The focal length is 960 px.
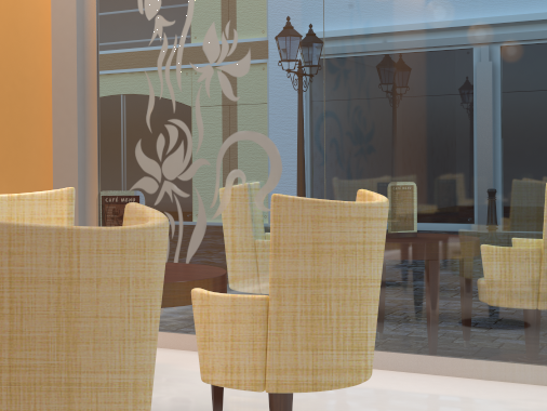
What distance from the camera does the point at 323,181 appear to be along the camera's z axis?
5436 millimetres

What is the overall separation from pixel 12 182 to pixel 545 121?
10.1 ft

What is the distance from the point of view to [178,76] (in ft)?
19.0

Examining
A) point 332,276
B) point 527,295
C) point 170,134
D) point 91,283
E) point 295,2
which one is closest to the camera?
point 91,283

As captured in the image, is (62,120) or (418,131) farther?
(62,120)

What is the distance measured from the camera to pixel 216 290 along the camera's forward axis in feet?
12.4

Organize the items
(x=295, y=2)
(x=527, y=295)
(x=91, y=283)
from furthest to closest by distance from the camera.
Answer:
1. (x=295, y=2)
2. (x=527, y=295)
3. (x=91, y=283)

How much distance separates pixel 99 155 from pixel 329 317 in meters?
3.17

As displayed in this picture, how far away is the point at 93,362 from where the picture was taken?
1.88 m

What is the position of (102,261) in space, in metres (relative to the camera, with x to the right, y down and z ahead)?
(-0.34, 0.11, 1.86)

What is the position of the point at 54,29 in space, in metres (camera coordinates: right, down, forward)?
(-1.41, -1.13, 6.06)

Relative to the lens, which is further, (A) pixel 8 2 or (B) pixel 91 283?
(A) pixel 8 2

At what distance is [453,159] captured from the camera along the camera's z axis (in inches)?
202

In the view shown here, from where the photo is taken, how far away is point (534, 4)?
16.2 ft

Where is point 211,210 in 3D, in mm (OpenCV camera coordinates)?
(-374, 29, 5738)

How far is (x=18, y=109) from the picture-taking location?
5789 millimetres

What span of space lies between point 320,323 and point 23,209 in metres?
2.12

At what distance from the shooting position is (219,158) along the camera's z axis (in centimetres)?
570

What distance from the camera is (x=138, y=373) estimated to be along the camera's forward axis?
2011mm

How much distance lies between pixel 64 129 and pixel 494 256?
2.77 meters

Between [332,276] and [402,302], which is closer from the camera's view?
[332,276]

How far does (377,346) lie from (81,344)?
3.65 m

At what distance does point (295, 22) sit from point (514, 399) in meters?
2.33
